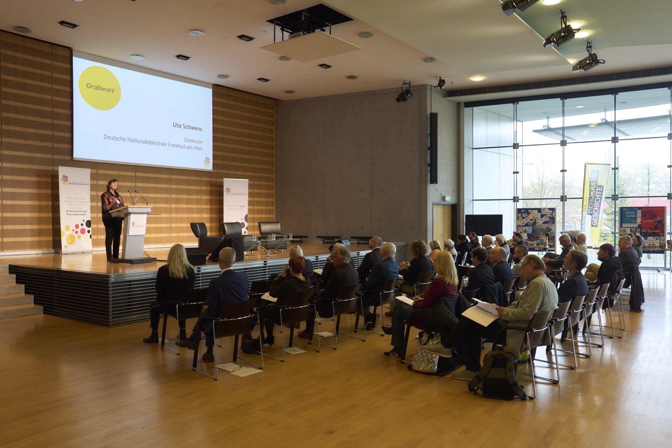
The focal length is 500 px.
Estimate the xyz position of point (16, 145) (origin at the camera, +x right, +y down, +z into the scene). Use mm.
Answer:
(-6595, -1613, 10312)

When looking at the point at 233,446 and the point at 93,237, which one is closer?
the point at 233,446

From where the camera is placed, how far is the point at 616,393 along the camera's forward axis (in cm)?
449

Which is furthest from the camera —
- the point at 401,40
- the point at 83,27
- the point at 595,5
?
the point at 83,27

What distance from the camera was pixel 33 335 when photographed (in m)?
6.41

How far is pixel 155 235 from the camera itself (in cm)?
1282

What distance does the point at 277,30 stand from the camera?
393 inches

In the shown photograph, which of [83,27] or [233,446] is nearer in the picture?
[233,446]

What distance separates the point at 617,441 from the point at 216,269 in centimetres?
647

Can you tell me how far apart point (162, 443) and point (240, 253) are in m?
6.49

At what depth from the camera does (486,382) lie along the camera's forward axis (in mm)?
4410

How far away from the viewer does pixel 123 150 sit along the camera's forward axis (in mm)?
11969

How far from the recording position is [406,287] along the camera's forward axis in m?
7.02

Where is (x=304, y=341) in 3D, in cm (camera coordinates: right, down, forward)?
(-41, 150, 636)

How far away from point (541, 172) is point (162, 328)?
1198 cm

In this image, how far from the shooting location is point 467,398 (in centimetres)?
439

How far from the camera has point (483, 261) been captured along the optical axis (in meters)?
5.86

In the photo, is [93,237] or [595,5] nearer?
[595,5]

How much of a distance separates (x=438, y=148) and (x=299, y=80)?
14.4ft

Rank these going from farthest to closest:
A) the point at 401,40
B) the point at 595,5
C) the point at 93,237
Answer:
the point at 93,237, the point at 401,40, the point at 595,5

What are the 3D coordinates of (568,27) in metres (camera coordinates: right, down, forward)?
(3.25, -2.75, 6.98)

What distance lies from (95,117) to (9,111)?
174 centimetres

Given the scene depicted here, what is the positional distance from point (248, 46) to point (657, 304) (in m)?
9.53
